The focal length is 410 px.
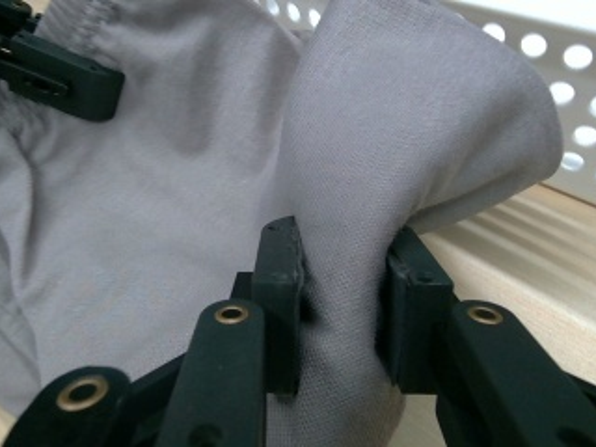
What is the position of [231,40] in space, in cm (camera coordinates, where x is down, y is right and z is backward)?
(-7.7, -2.8, -16.9)

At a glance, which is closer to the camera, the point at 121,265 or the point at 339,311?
the point at 339,311

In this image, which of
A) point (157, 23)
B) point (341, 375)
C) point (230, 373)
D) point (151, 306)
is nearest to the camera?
point (230, 373)

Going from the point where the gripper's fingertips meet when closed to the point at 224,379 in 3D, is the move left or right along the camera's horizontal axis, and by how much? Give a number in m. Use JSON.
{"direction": "left", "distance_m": 0.019}

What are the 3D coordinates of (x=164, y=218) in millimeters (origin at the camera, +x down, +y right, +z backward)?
(-2, -57, -173)

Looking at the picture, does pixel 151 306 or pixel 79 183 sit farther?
pixel 79 183

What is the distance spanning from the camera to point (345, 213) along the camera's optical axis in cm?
8.6

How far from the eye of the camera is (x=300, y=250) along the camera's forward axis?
90 mm

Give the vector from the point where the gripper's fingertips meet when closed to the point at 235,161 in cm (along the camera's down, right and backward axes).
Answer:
(-3.3, -3.5, -6.1)

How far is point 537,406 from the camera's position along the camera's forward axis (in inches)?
1.99

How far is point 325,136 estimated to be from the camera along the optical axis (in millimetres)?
93

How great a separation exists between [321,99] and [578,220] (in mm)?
150

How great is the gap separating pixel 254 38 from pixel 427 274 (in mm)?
133

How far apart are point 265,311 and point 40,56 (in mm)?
142

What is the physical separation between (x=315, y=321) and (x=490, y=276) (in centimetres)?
11.9

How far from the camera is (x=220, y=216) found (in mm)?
169

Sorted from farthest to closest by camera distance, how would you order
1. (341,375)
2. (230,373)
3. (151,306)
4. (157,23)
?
(157,23) > (151,306) > (341,375) > (230,373)

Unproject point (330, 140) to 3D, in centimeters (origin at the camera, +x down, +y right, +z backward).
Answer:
(-1.9, 0.7, -9.2)

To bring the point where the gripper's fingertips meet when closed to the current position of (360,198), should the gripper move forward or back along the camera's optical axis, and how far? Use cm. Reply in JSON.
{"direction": "back", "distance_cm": 2.8}

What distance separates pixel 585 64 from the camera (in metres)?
0.139

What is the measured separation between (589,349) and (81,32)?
9.34 inches

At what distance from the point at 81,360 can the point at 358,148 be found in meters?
0.114

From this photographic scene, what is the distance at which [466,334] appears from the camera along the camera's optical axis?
66 millimetres

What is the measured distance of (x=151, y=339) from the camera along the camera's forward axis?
132 millimetres

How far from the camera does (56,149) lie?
0.179m

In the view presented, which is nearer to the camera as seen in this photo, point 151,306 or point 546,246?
point 151,306

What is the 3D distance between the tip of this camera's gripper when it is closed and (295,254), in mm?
29
